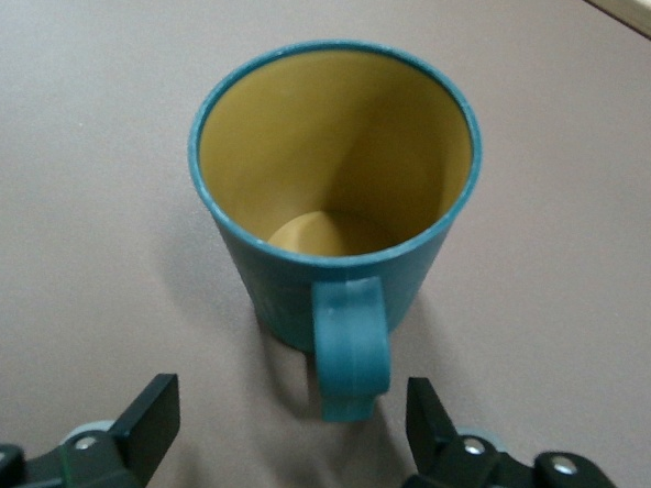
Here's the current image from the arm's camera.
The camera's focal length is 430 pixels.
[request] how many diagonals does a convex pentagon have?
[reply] Five diagonals
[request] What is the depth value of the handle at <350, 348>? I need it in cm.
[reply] 10.0 cm
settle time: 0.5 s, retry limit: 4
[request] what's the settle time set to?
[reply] 0.5 s
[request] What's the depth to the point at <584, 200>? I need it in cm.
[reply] 22.3 cm
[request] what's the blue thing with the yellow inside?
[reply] It's a mug.
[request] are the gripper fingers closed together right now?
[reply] No, they're apart.
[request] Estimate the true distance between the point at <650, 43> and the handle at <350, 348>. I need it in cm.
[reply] 32.2 cm
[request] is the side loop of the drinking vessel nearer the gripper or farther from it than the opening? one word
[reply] Nearer
